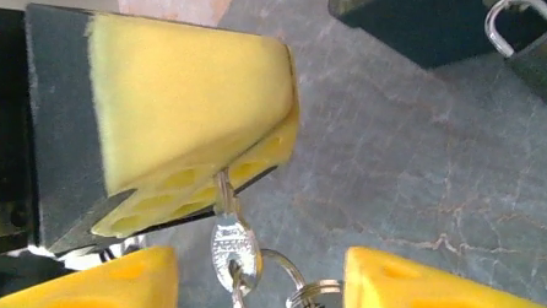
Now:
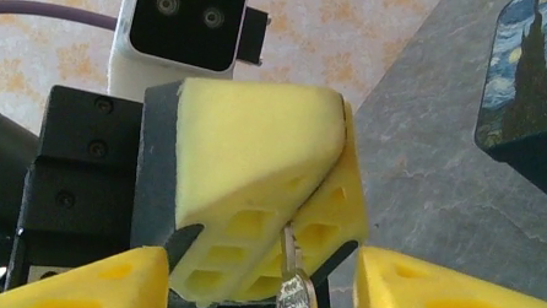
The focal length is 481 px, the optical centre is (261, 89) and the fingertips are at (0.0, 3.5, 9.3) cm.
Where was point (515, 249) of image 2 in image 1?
[377, 111]
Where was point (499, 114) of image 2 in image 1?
out of view
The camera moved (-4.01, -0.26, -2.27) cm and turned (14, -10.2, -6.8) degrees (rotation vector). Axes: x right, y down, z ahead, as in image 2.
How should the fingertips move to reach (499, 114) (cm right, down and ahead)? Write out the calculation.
In image 1: out of view, so can't triangulate
Estimated depth: about 27.2 cm
Right of the camera: about 13.6 cm
Down from the camera: about 1.5 cm
From the fingertips = (right, down, depth) - fingertips = (13.6, 1.5, 27.2) - (0.0, 3.5, 9.3) = (13.6, -2.0, 17.9) cm
Would closing now pinch that exact spot? no
